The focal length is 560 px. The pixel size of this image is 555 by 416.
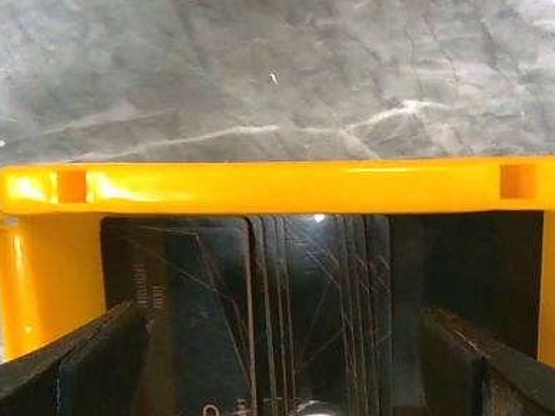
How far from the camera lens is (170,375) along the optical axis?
189 millimetres

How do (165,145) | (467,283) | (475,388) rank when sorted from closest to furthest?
1. (475,388)
2. (467,283)
3. (165,145)

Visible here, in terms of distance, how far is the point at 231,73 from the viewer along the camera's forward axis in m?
0.190

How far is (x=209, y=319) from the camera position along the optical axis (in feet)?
0.604

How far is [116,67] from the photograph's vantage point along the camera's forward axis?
0.196 metres

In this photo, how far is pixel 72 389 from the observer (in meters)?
0.102

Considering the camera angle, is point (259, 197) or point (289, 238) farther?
point (289, 238)

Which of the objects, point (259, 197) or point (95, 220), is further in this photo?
point (95, 220)

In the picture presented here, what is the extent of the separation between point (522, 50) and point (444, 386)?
0.112 meters

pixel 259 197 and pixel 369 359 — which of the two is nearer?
pixel 259 197

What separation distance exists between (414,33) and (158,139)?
3.59 inches

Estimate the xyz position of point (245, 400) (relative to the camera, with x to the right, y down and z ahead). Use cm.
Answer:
(-1.1, 6.5, 18.5)

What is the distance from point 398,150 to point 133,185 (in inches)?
3.72

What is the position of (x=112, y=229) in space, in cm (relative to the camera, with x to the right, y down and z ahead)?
(-5.4, 0.7, 18.8)

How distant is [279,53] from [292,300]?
8.0cm

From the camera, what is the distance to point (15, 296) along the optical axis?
161 mm

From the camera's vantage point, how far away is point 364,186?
11.0 centimetres

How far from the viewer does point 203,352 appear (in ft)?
0.609

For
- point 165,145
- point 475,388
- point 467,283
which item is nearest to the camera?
point 475,388

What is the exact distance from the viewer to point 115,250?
189 millimetres

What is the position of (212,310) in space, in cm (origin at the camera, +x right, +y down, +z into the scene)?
(-2.1, 3.4, 18.4)

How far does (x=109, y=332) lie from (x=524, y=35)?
0.149 meters
